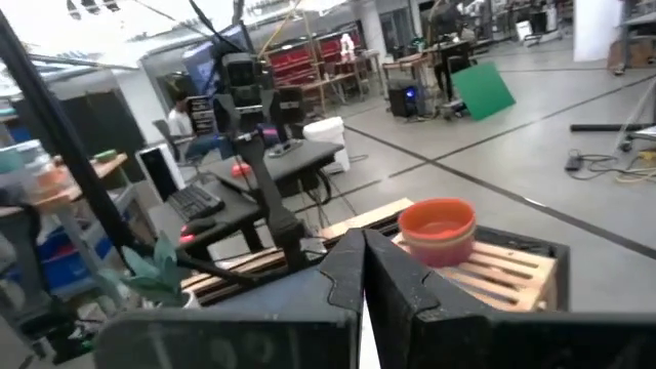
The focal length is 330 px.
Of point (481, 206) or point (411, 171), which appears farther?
point (411, 171)

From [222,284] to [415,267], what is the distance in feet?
3.329

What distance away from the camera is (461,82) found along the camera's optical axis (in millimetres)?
4517

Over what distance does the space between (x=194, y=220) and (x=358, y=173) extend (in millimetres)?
2622

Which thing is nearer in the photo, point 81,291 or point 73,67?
point 81,291

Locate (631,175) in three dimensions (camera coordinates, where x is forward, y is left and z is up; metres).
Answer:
(2.463, -2.240, 0.086)

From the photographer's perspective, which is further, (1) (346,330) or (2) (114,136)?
(2) (114,136)

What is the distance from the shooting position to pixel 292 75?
5462 millimetres

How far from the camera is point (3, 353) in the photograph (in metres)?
0.779

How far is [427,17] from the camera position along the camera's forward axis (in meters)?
5.370

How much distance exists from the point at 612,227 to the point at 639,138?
1.423 metres

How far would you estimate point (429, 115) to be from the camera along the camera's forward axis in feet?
16.413

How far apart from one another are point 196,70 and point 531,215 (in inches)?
93.90

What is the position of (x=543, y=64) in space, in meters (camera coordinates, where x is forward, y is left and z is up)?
(5.294, -3.394, 1.982)

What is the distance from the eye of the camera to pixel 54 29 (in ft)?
13.584

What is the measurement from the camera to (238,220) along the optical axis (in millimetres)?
1342

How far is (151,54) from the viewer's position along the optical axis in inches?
181.61
